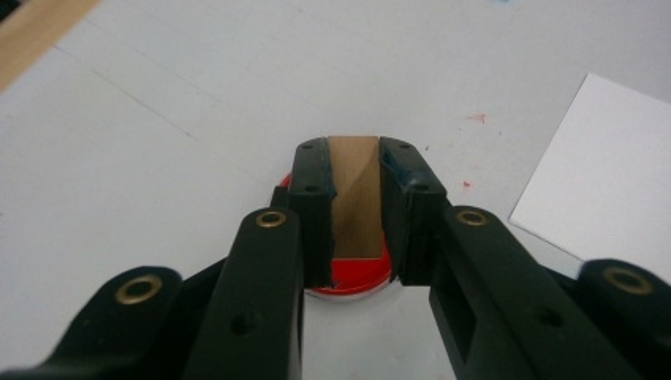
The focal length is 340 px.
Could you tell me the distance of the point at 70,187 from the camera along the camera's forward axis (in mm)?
219

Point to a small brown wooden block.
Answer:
[353,197]

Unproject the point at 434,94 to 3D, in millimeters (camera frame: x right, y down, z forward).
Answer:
(62, -59, 210)

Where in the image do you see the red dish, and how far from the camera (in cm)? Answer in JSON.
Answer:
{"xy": [348, 281], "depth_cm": 16.6}

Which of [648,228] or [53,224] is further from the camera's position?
[53,224]

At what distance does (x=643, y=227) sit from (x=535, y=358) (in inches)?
7.03

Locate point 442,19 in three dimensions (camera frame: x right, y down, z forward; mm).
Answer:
(73, -114, 229)

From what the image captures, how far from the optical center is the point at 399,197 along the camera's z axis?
0.09 metres

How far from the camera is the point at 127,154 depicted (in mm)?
223

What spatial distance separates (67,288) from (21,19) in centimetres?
26.9

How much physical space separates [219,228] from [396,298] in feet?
0.35

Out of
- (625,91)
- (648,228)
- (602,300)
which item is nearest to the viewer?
(602,300)

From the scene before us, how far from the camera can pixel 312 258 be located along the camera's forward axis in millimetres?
85

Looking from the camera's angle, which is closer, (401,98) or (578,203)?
(578,203)

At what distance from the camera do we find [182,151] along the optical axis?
0.717 feet

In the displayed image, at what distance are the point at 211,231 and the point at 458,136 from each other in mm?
153

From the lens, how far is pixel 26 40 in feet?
0.93

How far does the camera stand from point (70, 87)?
0.818 ft

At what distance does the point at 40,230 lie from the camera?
0.693 ft
